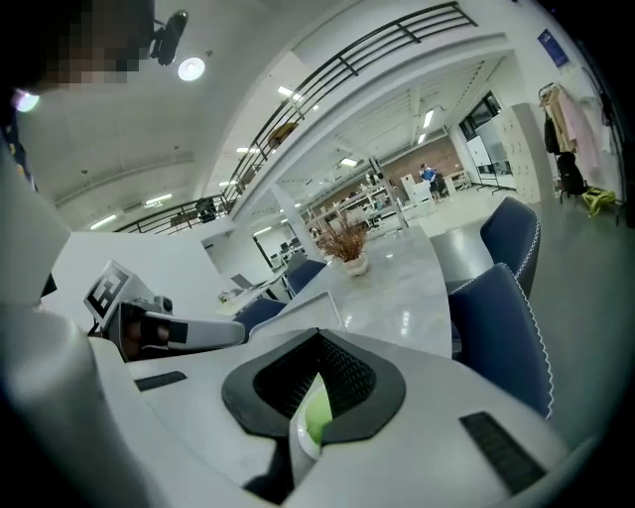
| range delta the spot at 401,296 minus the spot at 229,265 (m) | -4.70 |
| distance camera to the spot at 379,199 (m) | 2.60 |
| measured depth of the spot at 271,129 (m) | 2.86 |
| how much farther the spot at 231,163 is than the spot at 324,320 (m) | 4.91 |
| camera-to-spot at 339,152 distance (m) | 3.64 |
